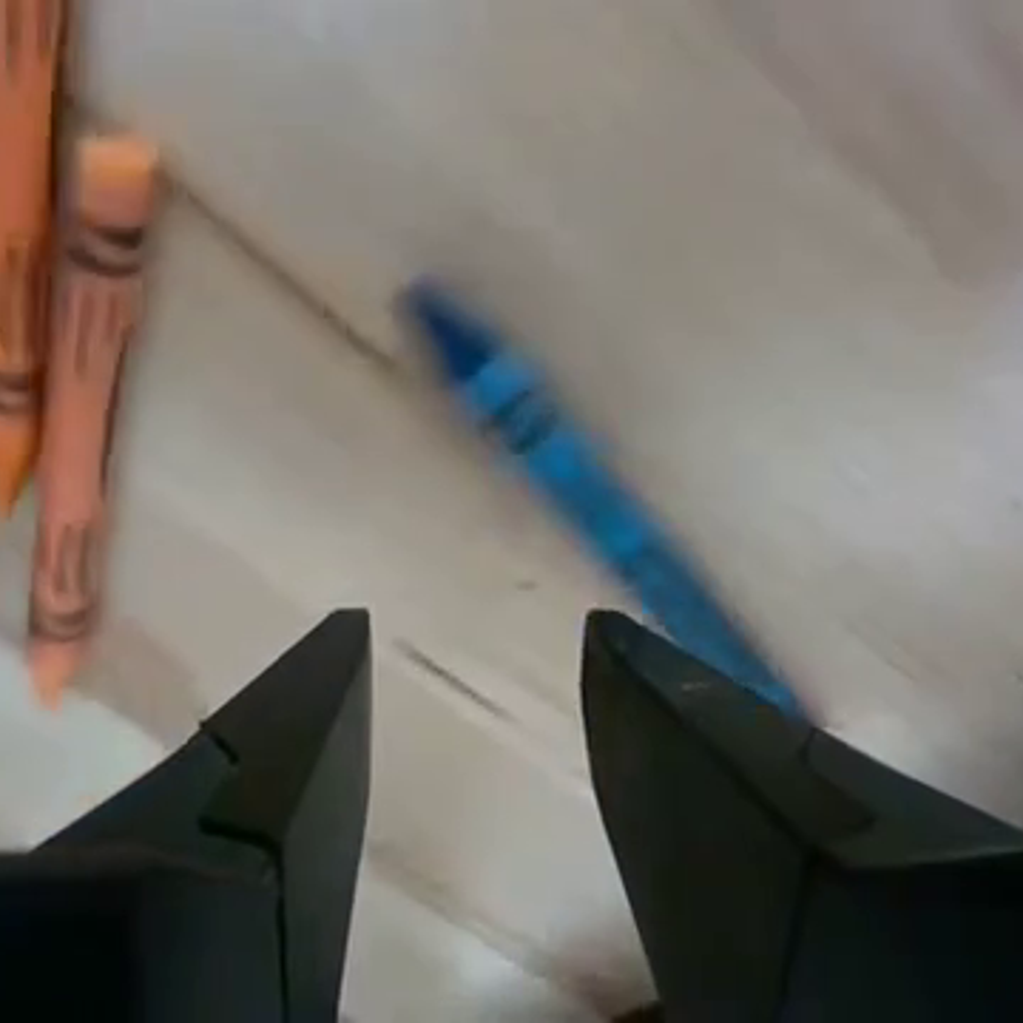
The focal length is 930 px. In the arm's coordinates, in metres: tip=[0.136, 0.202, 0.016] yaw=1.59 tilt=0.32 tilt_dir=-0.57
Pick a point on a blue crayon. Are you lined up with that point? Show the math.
Blue crayon: at (601, 510)
Spot straight below the gripper: (514, 556)
Gap right in the image ≈ 0.011 m
Gap up in the image ≈ 0.008 m
Image right, in the arm's axes = (cos(yaw), sin(yaw)) = (cos(1.59), sin(1.59)) = (-0.019, 1.000)
Image up, in the arm's axes = (-sin(yaw), cos(yaw)) = (-1.000, -0.019)
Move = gap right × image right + gap up × image up = 0.011 × (-0.019, 1.000) + 0.008 × (-1.000, -0.019) = (-0.008, 0.011) m
Goal = tip + move = (0.136, 0.202) + (-0.008, 0.011) = (0.128, 0.213) m
Length of the move = √((-0.008)² + 0.011²) = 0.014 m
Lined up (within 0.02 m)? 0.014 < 0.02, so yes
